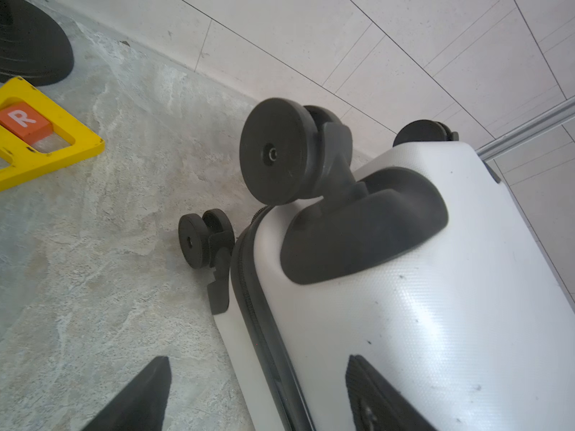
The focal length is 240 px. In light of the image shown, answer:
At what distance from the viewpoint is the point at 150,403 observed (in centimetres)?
7.0

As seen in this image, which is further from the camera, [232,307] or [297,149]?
[232,307]

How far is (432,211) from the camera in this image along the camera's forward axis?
0.130m

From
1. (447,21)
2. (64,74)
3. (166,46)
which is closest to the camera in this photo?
(64,74)

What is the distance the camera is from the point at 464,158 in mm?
195

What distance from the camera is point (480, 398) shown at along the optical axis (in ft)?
0.366

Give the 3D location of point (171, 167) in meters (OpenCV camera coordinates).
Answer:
(-0.150, -0.057, 0.297)

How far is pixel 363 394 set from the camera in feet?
0.264

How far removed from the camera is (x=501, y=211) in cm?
19.8

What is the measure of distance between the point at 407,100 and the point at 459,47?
0.375 ft

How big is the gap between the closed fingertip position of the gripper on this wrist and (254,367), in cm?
12.4

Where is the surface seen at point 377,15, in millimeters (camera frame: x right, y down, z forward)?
(151, -320, 438)

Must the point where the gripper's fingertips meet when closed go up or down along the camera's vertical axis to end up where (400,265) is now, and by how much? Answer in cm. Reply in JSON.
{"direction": "up", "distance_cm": 3.1}

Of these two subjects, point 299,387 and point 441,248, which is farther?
point 299,387

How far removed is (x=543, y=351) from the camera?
0.152 m

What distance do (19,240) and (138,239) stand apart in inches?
3.59

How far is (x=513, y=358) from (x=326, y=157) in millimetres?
133

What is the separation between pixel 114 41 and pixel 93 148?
18.8 centimetres

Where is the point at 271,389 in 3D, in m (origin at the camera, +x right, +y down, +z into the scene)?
(-0.012, 0.116, 0.168)

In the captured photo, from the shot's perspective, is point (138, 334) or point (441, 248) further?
point (138, 334)

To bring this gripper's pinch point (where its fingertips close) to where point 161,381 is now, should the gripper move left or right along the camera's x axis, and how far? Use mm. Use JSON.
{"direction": "left", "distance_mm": 34}

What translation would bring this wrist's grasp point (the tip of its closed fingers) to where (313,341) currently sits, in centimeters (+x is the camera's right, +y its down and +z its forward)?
(2.3, 1.5, 4.4)

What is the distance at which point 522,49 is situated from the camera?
521 millimetres

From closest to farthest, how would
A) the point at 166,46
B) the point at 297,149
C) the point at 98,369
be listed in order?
1. the point at 297,149
2. the point at 98,369
3. the point at 166,46

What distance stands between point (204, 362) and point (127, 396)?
198 millimetres

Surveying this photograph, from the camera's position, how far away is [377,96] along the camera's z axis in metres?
0.571

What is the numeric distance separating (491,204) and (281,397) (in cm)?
19.7
